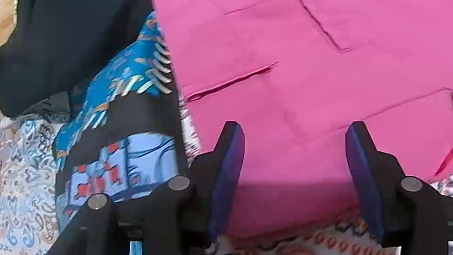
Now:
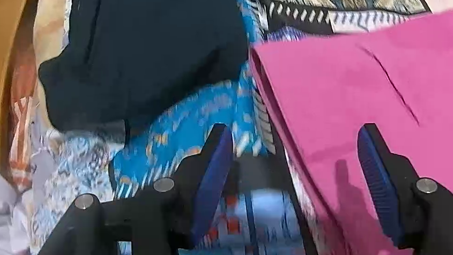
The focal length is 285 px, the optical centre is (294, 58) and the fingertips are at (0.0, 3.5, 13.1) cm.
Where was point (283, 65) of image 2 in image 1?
[182, 4]
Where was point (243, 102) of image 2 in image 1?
[141, 47]
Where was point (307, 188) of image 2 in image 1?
[194, 126]
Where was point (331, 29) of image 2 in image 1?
out of view
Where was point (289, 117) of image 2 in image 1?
[177, 51]
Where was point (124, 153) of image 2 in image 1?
[63, 128]
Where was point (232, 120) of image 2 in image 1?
[127, 66]
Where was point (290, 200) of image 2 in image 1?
[173, 139]
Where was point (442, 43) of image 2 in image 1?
out of view
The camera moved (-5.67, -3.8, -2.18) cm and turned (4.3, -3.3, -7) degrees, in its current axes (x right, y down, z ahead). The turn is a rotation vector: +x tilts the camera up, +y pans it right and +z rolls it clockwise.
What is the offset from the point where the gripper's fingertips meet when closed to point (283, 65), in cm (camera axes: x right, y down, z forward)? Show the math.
Match in image 1: (182, 4)
Lens distortion: too large to triangulate
Depth ≈ 22.3 cm
Right of the camera = (x - centre x) · depth / focal length = (283 - 294) · 22.3 / 285 = -0.9 cm
Down from the camera = (y - centre y) · depth / focal length = (65 - 58) · 22.3 / 285 = 0.5 cm
From the fingertips = (right, down, depth) - fingertips = (-0.9, 0.5, 22.3) - (0.0, 3.5, 13.1) = (-0.9, -3.0, 9.2) cm
Between the fingers? no
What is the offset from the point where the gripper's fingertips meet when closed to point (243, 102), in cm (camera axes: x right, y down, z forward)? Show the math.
Match in image 1: (141, 47)
Lens distortion: too large to triangulate
Depth ≈ 20.3 cm
Right of the camera = (x - centre x) · depth / focal length = (243 - 294) · 20.3 / 285 = -3.6 cm
Down from the camera = (y - centre y) · depth / focal length = (102 - 58) · 20.3 / 285 = 3.1 cm
From the fingertips = (right, down, depth) - fingertips = (-3.6, 3.1, 20.3) - (0.0, 3.5, 13.1) = (-3.6, -0.4, 7.2) cm
Between the fingers? no
